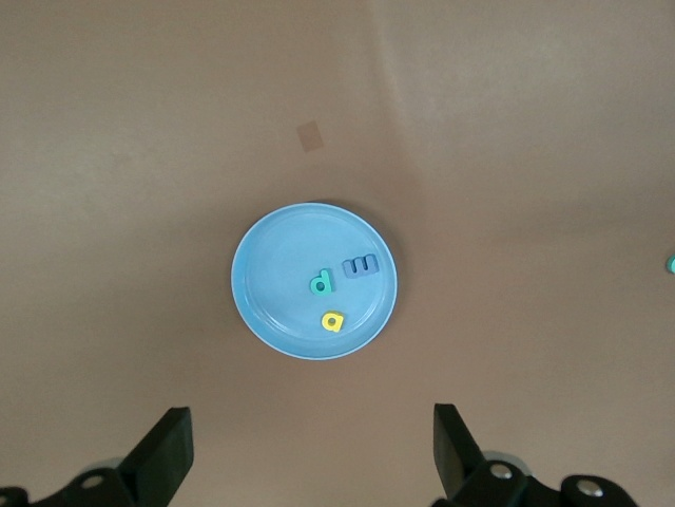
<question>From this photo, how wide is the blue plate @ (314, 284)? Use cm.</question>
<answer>19.5</answer>
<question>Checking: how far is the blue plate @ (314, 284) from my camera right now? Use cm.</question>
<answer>49.9</answer>
